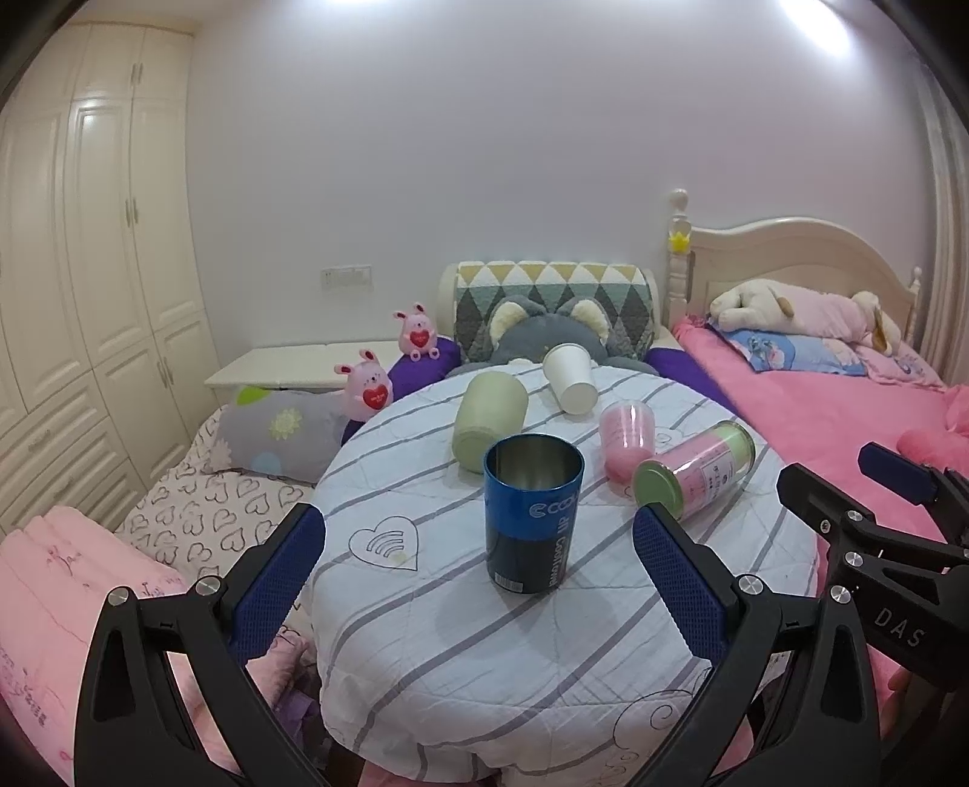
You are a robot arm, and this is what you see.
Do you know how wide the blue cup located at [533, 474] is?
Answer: 59 millimetres
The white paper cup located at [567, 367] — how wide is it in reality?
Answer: 57 millimetres
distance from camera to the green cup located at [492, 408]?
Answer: 395 millimetres
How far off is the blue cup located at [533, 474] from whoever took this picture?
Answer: 266 millimetres
